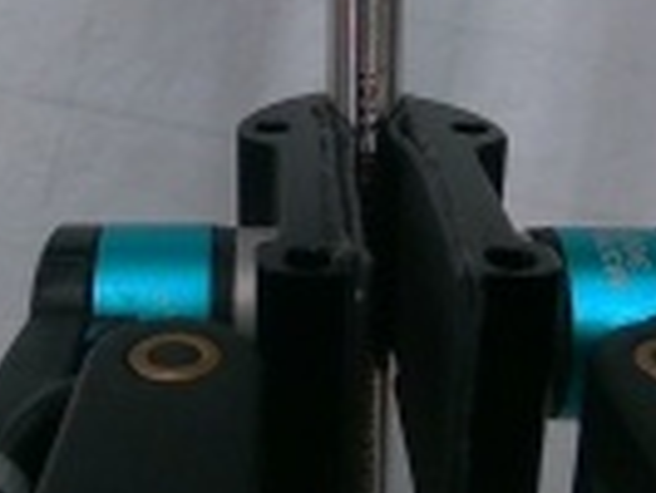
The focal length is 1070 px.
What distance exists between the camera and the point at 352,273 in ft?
0.251

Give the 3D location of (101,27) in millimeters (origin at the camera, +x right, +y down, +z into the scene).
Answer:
(-30, -29, 139)

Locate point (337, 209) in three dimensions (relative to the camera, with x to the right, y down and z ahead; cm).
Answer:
(0.1, -0.3, 8.4)

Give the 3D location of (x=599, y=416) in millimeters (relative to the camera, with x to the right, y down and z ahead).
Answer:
(17, 11, 70)

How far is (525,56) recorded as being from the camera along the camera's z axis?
5.51 inches

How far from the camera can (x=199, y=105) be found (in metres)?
0.139

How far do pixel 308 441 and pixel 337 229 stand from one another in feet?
0.051

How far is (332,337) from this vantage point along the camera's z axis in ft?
0.253

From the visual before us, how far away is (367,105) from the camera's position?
98mm

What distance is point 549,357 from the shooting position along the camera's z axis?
0.078 meters

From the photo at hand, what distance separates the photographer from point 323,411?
79 mm

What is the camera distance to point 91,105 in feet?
0.455

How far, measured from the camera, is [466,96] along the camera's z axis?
0.457ft
